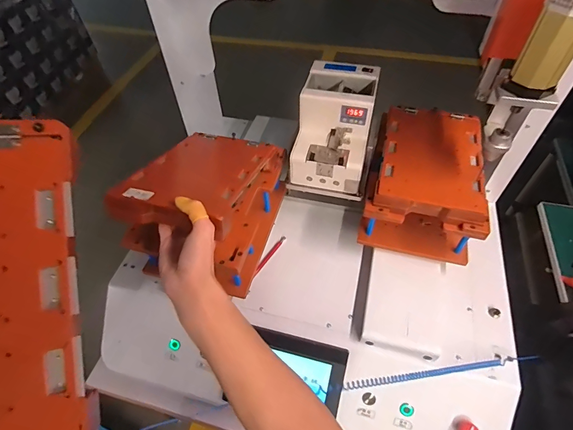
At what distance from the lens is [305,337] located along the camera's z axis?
1.929 ft

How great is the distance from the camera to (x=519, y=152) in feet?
2.100

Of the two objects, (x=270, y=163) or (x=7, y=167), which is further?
(x=270, y=163)

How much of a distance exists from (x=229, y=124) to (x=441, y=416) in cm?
79.9

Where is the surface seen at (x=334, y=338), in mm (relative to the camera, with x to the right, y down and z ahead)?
(81, 208, 580)

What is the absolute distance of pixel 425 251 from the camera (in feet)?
2.094

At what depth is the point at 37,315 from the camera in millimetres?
253

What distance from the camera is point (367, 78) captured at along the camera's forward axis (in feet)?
2.063

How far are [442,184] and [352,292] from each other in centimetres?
24.2

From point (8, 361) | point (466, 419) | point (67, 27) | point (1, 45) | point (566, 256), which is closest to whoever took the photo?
point (8, 361)

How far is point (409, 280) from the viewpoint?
61.1 centimetres

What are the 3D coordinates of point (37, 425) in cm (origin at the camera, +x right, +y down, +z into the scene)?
(-17.4, 14.7, 24.2)

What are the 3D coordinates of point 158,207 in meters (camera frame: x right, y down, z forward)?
(-0.167, -0.010, 0.452)

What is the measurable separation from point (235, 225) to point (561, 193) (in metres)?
1.258

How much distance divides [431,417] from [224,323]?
399 millimetres

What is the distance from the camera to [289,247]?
0.690 metres

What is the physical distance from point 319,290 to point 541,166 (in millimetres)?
1190

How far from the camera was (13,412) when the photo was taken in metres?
0.237

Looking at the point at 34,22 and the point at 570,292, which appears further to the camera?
the point at 34,22

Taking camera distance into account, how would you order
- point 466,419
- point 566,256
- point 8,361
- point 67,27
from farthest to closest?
point 67,27 > point 566,256 > point 466,419 > point 8,361

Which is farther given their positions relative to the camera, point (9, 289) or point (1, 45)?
point (1, 45)

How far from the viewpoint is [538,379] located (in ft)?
1.872

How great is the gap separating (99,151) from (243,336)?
2.138 metres
